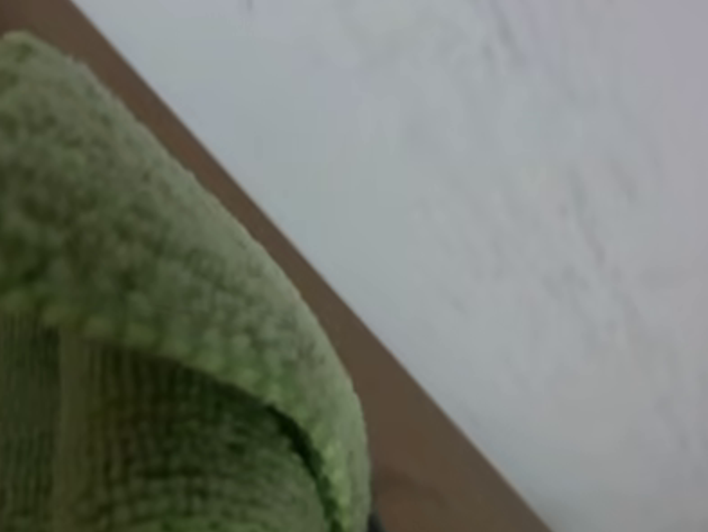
Prompt: Tell me if the spot at pixel (566,282) is nearer to the camera than 9 inches. (yes/no)
Response: No.

Prompt: Tell me the distance from the camera to the spot at pixel (678,62). In inches, please.
Response: 11.1 inches.

Prompt: I need to know which is nearer the camera, the spot at pixel (386,128) or the spot at pixel (290,247).
Response: The spot at pixel (386,128).

Prompt: which one closer to camera, the spot at pixel (381,480) or the spot at pixel (240,44)?
Response: The spot at pixel (240,44).

Prompt: Please verify whether the lens is less than 8.1 inches from the spot at pixel (460,514). (yes/no)
Response: No.

Prompt: Tell me how far it is between the spot at pixel (386,128) and the spot at pixel (381,480). In inches, please.
Response: 8.6 inches.

